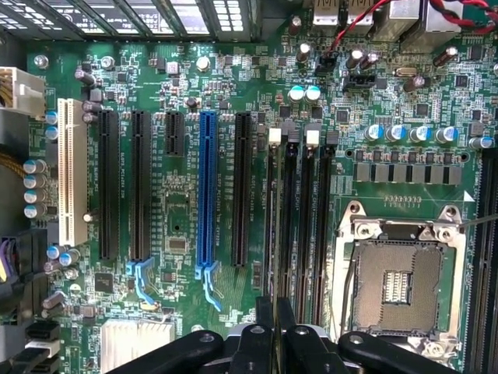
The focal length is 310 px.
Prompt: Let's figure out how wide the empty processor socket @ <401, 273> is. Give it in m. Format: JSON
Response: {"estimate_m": 0.049}

